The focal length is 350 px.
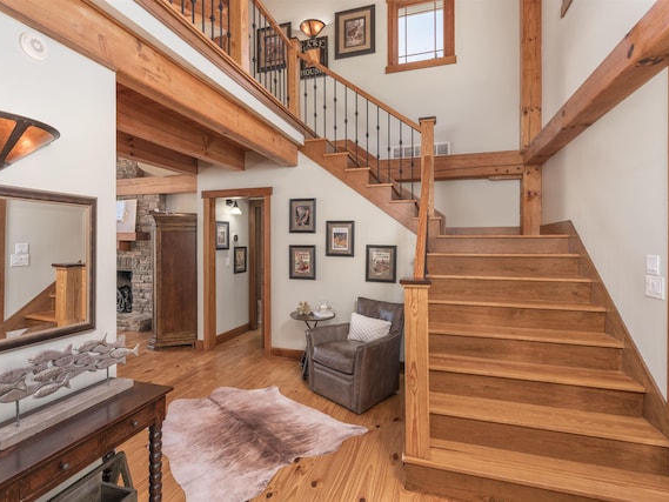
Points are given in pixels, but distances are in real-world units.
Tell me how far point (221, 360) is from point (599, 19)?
4.74 meters

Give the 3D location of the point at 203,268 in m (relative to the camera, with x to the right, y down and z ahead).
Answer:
(-1.74, 0.24, 4.66)

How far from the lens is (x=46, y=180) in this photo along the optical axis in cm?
150

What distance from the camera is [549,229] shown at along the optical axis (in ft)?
12.8

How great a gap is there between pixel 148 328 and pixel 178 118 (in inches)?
150

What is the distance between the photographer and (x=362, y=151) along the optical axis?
16.2ft

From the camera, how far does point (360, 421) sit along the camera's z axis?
113 inches

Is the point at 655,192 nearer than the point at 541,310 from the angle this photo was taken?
Yes

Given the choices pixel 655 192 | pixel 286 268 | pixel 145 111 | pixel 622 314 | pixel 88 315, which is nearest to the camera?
pixel 88 315

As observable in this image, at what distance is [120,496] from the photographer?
1612 millimetres

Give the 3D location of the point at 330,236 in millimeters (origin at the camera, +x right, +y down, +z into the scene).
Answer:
(-48, -166, 4176)

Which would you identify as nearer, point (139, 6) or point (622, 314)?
point (139, 6)

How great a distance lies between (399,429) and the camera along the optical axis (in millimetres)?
2746

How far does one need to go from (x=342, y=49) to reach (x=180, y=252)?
3.69 meters

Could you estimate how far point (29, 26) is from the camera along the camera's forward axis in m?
1.43

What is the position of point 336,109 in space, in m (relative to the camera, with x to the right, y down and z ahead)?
(0.03, -2.04, 5.13)

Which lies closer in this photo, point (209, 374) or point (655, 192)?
point (655, 192)

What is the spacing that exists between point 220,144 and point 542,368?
11.9ft

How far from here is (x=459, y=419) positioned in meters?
2.15

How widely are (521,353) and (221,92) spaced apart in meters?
2.85

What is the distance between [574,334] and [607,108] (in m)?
1.60

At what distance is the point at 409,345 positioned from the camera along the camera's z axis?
204cm

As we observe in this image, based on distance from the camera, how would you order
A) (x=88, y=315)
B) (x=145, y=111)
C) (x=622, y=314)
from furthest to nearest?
(x=145, y=111) > (x=622, y=314) > (x=88, y=315)
